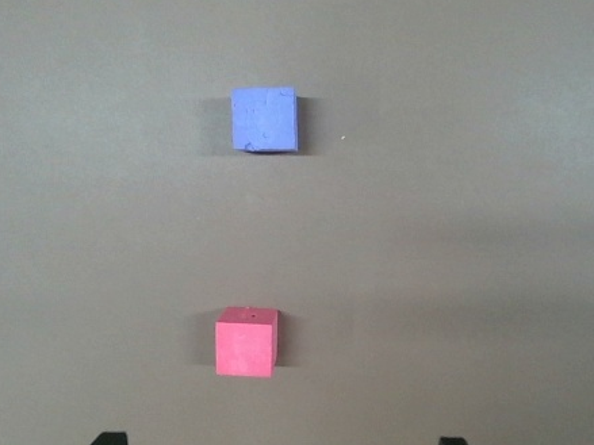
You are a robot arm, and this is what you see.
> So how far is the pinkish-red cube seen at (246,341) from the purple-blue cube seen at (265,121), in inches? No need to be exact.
9 inches
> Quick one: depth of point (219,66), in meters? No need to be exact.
0.58 meters
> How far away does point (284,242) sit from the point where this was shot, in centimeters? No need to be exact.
59 centimeters
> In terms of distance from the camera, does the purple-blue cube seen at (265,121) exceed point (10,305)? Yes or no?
No
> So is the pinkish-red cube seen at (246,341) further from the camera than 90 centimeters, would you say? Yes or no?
No
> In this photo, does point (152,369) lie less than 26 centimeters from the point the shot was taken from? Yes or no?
No
